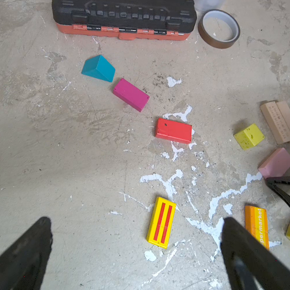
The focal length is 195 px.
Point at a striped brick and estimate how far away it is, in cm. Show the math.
Position in the image: (160, 223)
Edges: (150, 220), (171, 224)
Span in the image = sqrt((171 - 150)**2 + (224 - 220)**2) = 21 px
Physical span ~ 3.1 cm
Distance = focal length * physical span / span in the image = 195 * 3.1 / 21 = 28.8 cm
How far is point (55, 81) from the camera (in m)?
0.344
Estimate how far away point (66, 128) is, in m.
0.319
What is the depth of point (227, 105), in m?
0.381
